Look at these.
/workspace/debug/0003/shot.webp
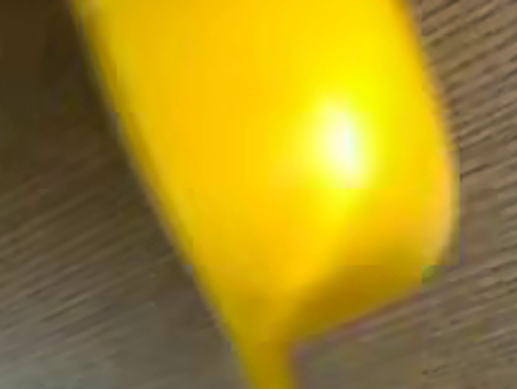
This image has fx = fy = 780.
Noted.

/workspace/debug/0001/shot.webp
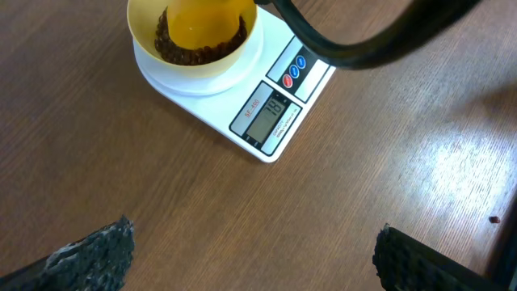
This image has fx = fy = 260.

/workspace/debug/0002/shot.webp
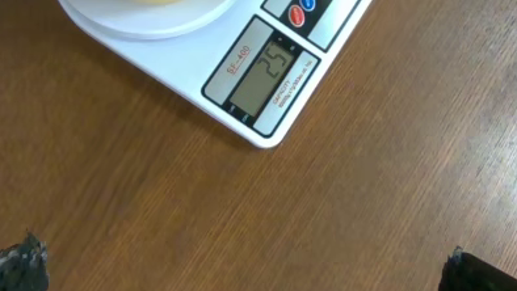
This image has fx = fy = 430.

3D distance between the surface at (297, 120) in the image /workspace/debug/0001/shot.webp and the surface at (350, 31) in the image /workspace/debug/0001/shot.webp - 14.8 centimetres
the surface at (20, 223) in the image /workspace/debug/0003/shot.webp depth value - 15.8 centimetres
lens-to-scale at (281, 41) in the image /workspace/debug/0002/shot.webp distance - 28.8 centimetres
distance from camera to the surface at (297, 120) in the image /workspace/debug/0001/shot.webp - 29.2 centimetres
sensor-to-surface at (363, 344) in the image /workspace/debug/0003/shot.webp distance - 15.1 centimetres
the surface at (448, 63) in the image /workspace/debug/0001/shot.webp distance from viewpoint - 33.1 centimetres
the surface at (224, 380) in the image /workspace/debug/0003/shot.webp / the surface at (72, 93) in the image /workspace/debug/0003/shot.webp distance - 6.5 centimetres
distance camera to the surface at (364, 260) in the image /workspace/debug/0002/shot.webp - 28.6 centimetres
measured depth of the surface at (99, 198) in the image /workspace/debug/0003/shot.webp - 15.3 centimetres
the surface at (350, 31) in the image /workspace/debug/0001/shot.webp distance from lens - 33.7 centimetres
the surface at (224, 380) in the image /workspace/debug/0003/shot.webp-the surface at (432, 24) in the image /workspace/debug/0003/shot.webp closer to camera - the surface at (432, 24) in the image /workspace/debug/0003/shot.webp
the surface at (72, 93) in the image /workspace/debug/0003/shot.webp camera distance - 14.8 centimetres
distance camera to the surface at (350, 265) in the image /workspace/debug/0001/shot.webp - 27.5 centimetres
